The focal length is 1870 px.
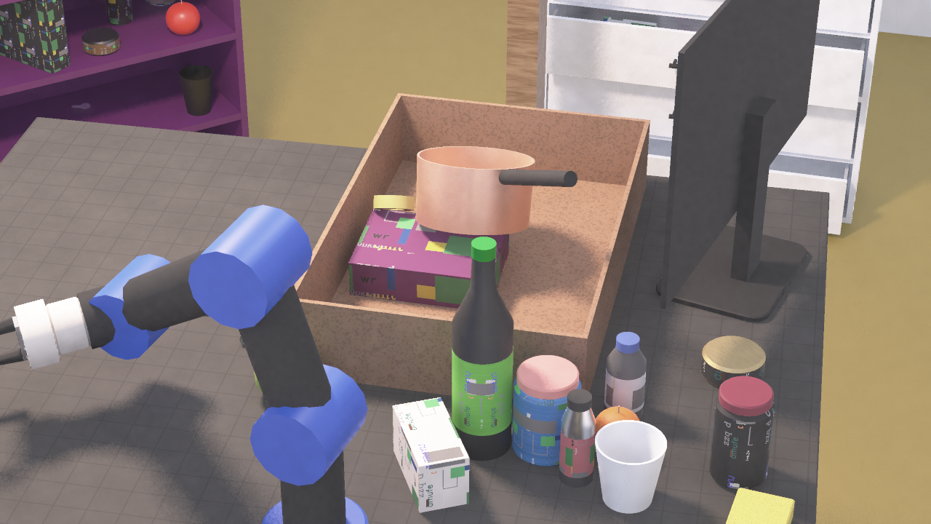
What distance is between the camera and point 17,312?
7.702 feet

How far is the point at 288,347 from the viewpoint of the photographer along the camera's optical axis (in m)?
2.046

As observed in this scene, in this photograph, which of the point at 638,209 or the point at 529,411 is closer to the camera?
the point at 529,411

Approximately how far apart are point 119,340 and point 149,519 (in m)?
0.248

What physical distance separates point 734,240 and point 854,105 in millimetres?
1698

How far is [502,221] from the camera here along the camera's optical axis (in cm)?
263.8

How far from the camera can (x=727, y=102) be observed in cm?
246.5

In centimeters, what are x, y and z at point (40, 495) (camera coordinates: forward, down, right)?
(230.2, 28.7, -52.4)

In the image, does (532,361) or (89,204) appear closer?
(532,361)

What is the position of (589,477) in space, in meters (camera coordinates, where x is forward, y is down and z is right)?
(2.318, 0.267, 0.154)

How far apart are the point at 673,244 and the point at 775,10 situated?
0.401 metres

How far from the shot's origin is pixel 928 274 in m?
4.313

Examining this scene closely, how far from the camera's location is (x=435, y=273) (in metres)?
2.619

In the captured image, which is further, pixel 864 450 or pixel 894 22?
pixel 894 22

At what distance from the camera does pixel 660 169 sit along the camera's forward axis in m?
4.457

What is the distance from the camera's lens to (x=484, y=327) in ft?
7.411

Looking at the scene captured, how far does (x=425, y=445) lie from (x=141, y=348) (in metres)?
0.391
